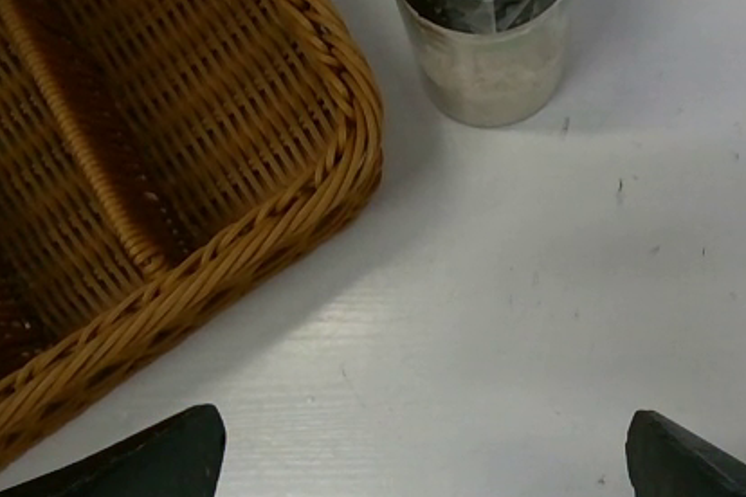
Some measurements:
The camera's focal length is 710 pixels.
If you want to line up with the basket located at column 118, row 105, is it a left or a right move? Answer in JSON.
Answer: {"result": "left"}
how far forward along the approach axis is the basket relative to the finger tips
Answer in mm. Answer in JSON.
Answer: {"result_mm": 197}
